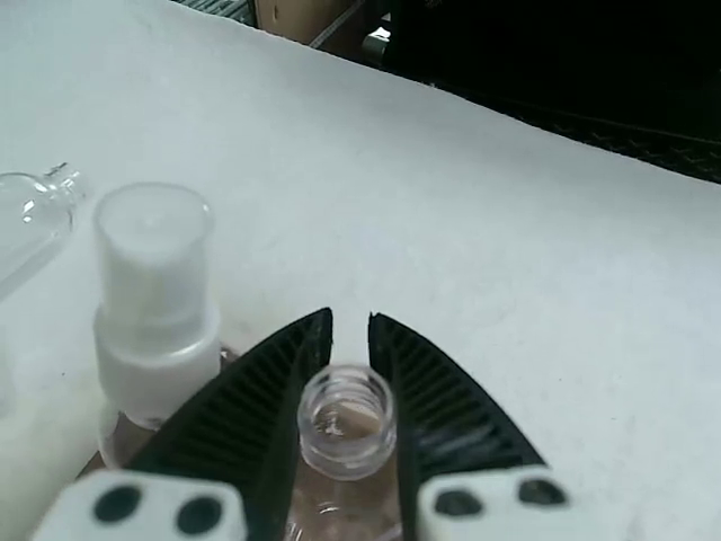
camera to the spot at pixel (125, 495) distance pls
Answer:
6.6 cm.
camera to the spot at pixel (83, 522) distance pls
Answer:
6.1 cm.
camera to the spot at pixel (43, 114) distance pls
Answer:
33.0 cm.
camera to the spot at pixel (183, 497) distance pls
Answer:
6.8 cm.
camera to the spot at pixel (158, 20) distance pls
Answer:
41.2 cm.
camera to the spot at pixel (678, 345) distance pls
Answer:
25.2 cm.
